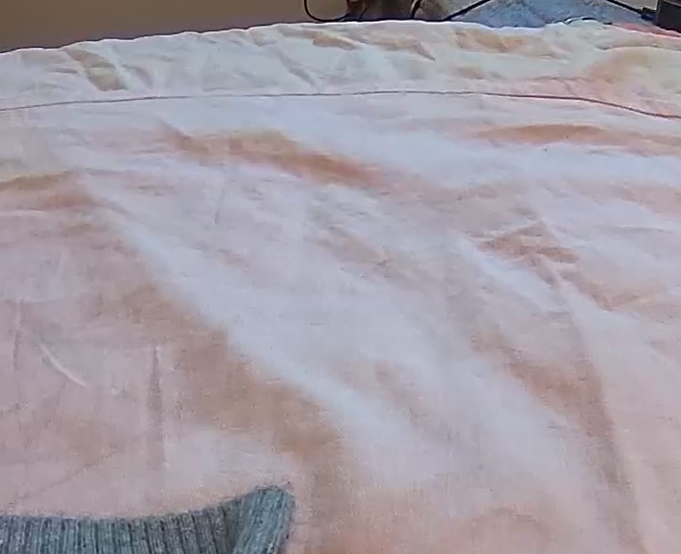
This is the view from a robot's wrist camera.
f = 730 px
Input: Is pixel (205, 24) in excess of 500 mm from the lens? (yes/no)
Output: yes
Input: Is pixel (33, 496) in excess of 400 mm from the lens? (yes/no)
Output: no
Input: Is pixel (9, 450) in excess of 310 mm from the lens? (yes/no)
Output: no
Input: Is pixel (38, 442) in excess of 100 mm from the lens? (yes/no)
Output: yes
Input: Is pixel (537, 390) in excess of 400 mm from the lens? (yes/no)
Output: no
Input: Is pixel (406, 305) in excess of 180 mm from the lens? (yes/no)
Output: yes
